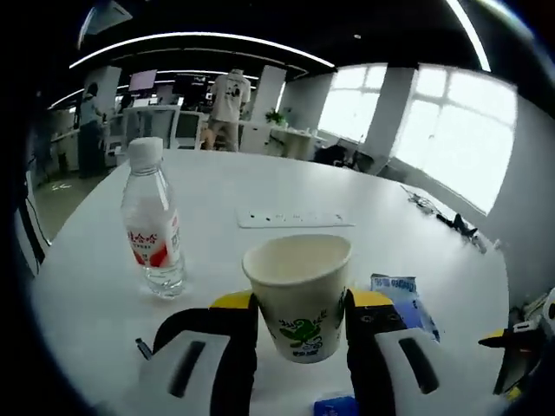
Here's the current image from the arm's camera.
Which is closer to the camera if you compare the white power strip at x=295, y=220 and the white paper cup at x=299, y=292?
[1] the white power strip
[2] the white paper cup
[2]

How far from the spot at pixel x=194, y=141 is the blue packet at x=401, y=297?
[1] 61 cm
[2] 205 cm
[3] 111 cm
[2]

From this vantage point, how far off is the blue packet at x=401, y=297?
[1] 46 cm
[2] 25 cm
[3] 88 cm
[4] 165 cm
[2]

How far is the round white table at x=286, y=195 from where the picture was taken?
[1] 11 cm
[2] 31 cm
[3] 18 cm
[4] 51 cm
[4]

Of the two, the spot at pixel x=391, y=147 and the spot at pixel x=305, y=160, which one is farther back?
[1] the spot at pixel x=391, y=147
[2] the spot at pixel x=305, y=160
[2]

